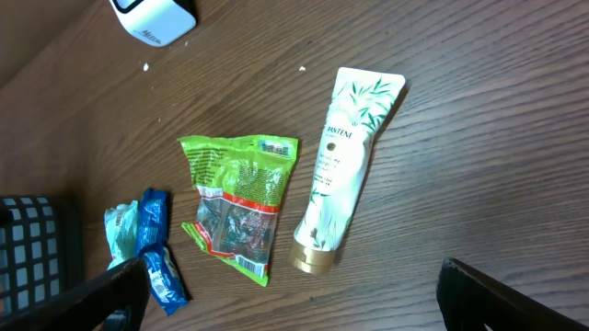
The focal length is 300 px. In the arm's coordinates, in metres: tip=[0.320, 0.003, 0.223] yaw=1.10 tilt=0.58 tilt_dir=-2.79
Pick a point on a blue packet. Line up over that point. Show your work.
Blue packet: at (152, 251)
Spot straight below the gripper: (392, 189)
Gap right in the image ≈ -0.335 m
Gap up in the image ≈ -0.110 m
Image right, in the arm's axes = (cos(yaw), sin(yaw)) = (cos(1.10), sin(1.10)) = (0.454, 0.891)
Image up, in the arm's axes = (-sin(yaw), cos(yaw)) = (-0.891, 0.454)
Move = gap right × image right + gap up × image up = -0.335 × (0.454, 0.891) + (-0.110) × (-0.891, 0.454) = (-0.054, -0.348) m
Target = tip + move = (0.320, 0.003) + (-0.054, -0.348) = (0.266, -0.345) m
Length of the move = √((-0.054)² + (-0.348)²) = 0.352 m
Lined up before moving (within 0.02 m)? 0.352 ≥ 0.02, so no
